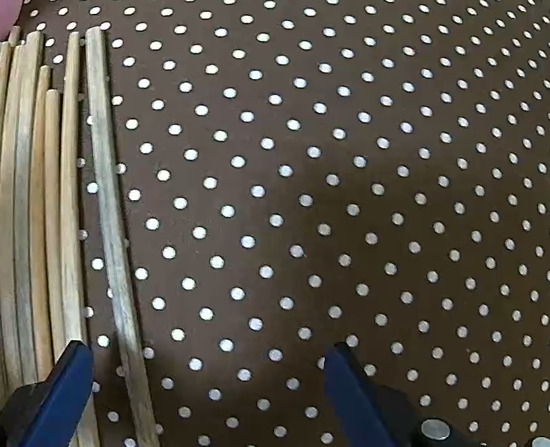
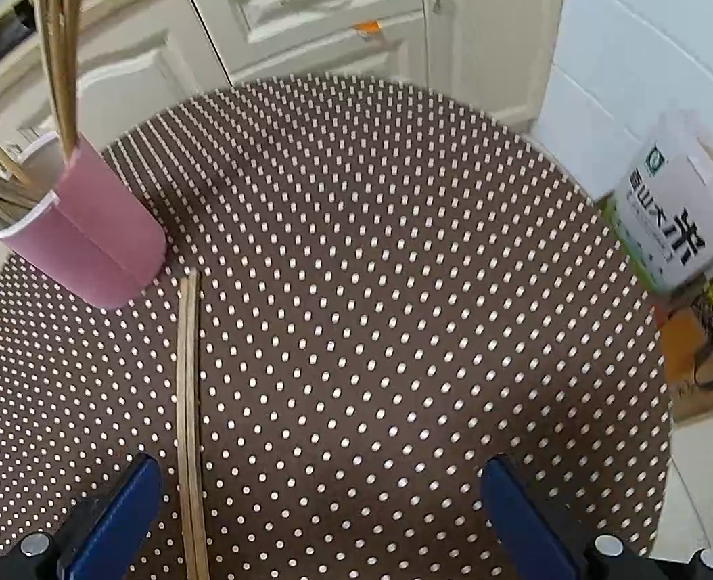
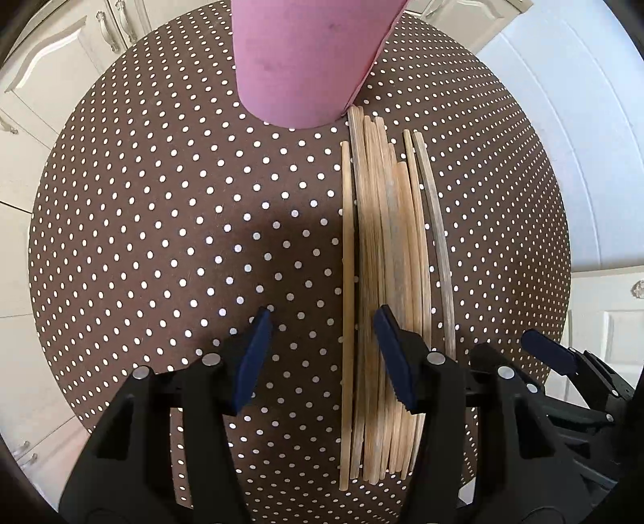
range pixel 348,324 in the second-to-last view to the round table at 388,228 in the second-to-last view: 7cm
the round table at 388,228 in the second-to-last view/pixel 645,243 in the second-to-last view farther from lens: pixel 645,243 in the second-to-last view
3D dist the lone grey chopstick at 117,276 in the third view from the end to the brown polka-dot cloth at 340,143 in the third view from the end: 8cm
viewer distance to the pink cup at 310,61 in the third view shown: 8cm
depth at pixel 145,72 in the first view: 12cm
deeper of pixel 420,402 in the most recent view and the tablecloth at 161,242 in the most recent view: the tablecloth at 161,242 in the most recent view
